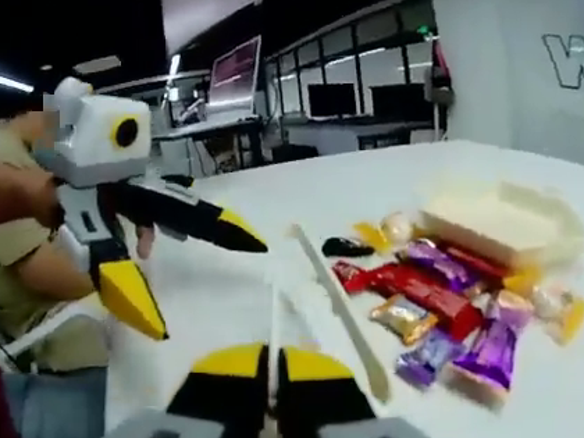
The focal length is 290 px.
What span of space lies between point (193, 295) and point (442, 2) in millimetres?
2934

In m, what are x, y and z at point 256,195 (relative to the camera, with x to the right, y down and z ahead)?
(-0.060, -0.040, 0.494)

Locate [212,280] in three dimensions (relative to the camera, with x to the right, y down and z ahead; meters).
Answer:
(-0.070, 0.055, 0.248)

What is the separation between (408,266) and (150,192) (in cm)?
21.5

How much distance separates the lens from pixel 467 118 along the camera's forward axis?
6.835ft

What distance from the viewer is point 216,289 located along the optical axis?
9.13 inches

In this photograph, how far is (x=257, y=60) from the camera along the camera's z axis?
2.401 ft

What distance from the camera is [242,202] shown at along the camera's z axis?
18.15 inches

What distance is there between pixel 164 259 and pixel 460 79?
2.663 meters

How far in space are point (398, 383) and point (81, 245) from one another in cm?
19.1

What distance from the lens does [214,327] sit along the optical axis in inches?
7.40

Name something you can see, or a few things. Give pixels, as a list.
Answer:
- tan shirt (17,266)

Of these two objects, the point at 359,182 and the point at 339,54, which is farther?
the point at 339,54

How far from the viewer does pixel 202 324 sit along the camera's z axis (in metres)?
0.191

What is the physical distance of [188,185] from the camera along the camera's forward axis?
1.963 feet

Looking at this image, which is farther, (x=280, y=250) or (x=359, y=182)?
(x=359, y=182)

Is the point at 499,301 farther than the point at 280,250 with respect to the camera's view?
No

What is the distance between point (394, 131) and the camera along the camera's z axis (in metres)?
2.171
